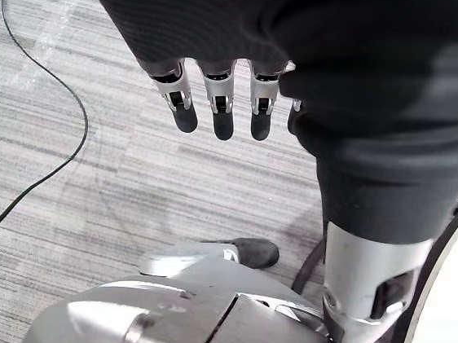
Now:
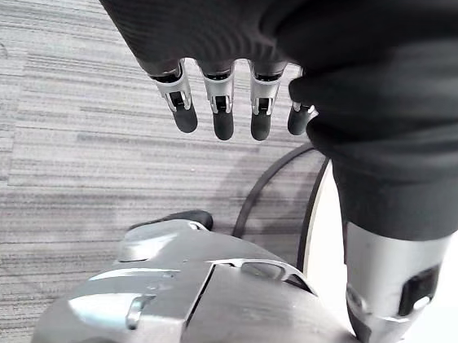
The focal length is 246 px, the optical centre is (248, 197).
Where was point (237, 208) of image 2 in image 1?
[307, 249]
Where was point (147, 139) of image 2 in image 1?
[236, 161]
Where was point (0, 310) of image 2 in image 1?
[76, 283]
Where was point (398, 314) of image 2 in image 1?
on the gripper
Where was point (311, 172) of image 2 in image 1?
hidden
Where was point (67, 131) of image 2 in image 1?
[172, 141]
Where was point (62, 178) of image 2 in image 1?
[157, 180]
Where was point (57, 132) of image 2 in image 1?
[165, 140]
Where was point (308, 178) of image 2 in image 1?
hidden
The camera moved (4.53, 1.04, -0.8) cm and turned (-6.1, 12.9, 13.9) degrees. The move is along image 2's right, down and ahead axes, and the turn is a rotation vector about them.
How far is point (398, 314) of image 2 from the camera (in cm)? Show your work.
Match in image 1: it moves with the camera, so can't triangulate
Estimated depth ≈ 7.6 cm
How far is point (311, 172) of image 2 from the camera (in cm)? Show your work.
Match in image 1: hidden, so can't triangulate
Estimated depth ≈ 66.3 cm
